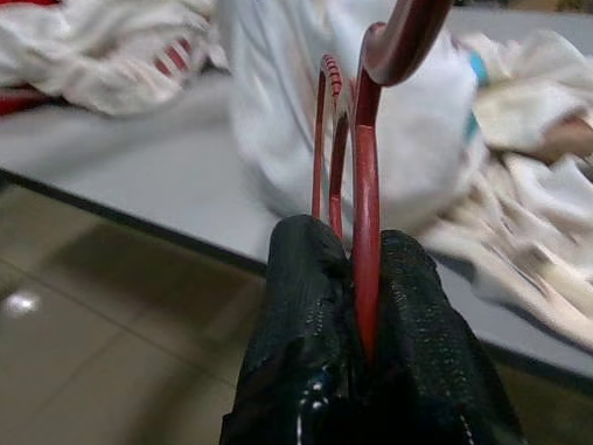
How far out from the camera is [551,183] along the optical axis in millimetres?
288

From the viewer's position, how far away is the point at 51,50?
51.0 centimetres

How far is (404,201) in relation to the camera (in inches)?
10.11

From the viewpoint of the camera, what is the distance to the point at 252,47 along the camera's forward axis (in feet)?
0.95

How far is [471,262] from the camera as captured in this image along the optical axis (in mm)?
259

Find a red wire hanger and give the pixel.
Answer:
(365, 161)

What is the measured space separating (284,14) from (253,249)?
0.14 metres

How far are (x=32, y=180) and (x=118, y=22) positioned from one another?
235 mm

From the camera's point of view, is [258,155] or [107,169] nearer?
[258,155]

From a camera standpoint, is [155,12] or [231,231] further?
[155,12]

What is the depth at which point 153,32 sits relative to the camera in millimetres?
561

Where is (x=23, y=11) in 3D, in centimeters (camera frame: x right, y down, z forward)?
(-29.9, -23.2, 51.8)

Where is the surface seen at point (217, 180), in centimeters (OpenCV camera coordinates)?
(-6.4, -3.4, 38.5)

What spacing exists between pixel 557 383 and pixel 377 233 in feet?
0.67

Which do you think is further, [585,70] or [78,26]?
[78,26]

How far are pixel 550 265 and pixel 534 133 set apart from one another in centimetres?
10.7

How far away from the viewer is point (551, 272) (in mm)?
248

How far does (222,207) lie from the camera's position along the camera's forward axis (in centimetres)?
35.3
